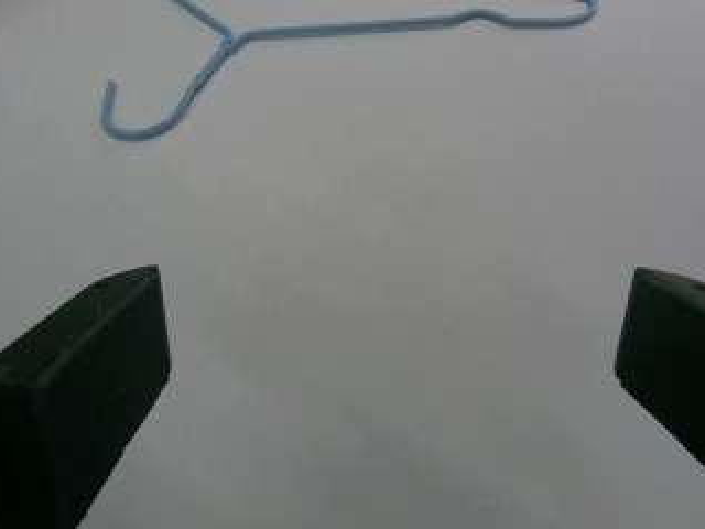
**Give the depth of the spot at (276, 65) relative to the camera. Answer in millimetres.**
285mm

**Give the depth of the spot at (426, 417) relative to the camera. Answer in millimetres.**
176mm

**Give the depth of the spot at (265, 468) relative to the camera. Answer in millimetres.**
170mm

